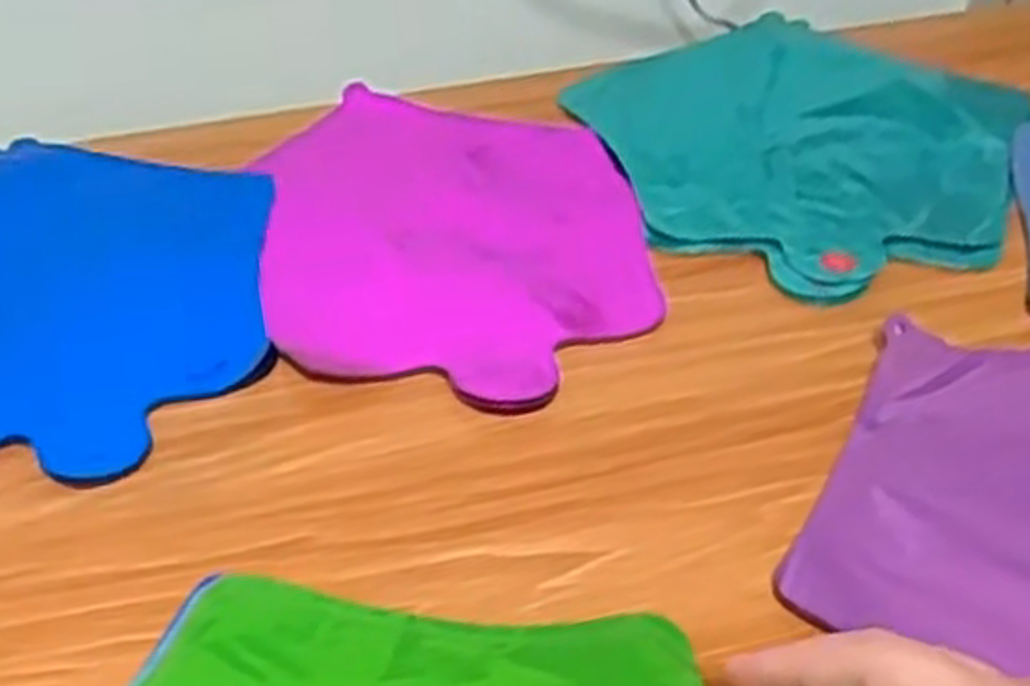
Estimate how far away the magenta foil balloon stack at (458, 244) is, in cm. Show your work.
Edges: (258, 280), (660, 280)
Actual size ≈ 19.0 cm
Apparent size = 660 - 258 = 402 px
Focal length ≈ 1270 px
Depth = focal length × actual size / apparent size = 1270 × 19.0 / 402 = 60.0 cm
